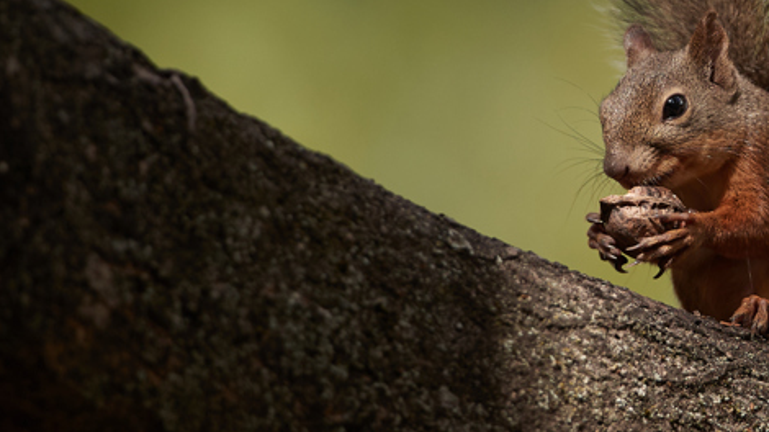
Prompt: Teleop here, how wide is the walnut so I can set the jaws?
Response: 3.1 centimetres

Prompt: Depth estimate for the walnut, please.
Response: 65.7 centimetres

